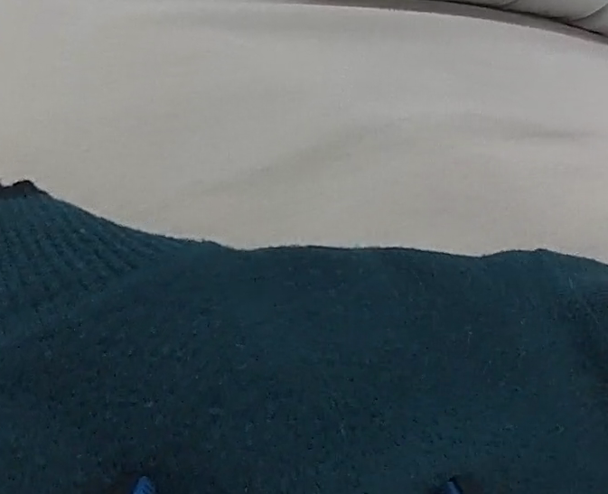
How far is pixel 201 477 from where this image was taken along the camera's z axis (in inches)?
4.46

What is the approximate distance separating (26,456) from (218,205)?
3.38 inches

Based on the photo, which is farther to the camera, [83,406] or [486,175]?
[486,175]

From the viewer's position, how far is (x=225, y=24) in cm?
24.0

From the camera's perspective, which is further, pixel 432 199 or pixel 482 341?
pixel 432 199

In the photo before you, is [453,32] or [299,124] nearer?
[299,124]

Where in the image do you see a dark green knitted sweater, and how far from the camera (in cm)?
(293, 403), 12.6 cm

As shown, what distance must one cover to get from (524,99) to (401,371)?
7.65 inches

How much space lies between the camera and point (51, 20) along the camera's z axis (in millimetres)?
218

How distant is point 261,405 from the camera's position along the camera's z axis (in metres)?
0.12

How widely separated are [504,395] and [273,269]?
0.07 meters

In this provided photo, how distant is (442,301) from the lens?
0.488 ft

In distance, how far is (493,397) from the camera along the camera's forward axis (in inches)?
5.35

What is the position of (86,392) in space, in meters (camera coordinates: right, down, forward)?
(-0.050, 0.032, 0.117)

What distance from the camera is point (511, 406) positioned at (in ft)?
0.44

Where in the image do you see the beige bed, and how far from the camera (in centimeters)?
(202, 96), 19.4 centimeters

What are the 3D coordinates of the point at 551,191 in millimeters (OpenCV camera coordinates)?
(104, -27, 217)

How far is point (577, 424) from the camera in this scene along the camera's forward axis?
13.5 centimetres

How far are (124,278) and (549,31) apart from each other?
374mm
